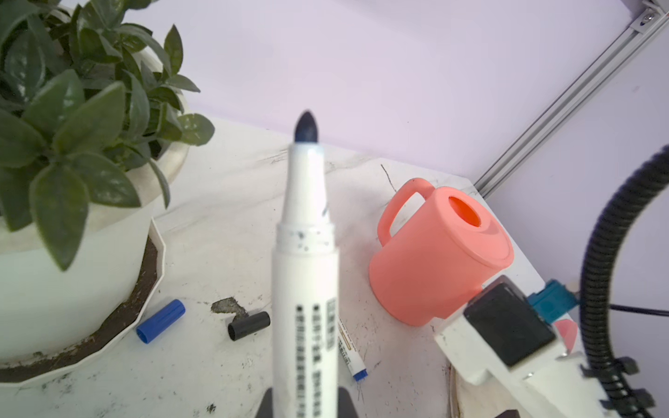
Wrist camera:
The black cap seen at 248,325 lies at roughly 0.250m from the camera.
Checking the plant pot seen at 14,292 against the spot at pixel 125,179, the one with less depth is the spot at pixel 125,179.
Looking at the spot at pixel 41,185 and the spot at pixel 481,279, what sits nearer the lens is the spot at pixel 41,185.
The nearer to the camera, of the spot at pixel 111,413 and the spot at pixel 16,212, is the spot at pixel 16,212.
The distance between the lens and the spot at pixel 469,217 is 0.339m.
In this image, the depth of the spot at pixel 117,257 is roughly 0.164m.
